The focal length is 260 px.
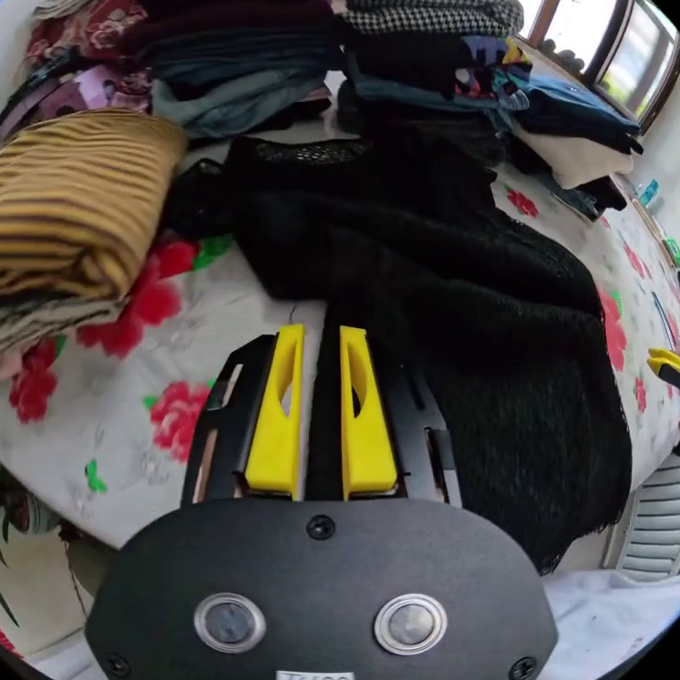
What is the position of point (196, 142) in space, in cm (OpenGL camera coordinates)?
(-33.2, 46.1, -43.3)

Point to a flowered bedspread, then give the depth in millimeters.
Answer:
(159, 357), 290 millimeters

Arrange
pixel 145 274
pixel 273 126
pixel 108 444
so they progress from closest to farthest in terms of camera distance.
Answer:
pixel 108 444, pixel 145 274, pixel 273 126

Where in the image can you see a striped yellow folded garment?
(50, 202)

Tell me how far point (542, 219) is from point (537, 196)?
0.368 feet

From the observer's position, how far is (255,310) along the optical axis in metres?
0.33

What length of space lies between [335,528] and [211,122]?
69.6cm

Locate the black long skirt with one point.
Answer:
[451,312]

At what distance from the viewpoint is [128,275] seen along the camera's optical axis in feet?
0.63

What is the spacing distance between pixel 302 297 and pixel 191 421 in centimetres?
21.3

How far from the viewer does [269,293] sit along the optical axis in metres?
0.34

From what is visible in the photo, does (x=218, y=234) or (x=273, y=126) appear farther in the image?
(x=273, y=126)

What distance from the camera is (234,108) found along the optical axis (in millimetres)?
403

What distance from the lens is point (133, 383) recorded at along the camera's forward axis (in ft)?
0.90

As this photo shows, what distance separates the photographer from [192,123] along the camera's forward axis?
38.0cm

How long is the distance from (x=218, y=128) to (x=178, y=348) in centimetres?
51.5

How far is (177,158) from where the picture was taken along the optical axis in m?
0.27

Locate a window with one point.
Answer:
[615,38]

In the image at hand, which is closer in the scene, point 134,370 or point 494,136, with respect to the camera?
point 134,370

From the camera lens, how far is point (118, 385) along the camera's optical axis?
27.0 cm

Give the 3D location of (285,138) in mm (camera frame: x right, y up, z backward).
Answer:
(-122, 472, -482)
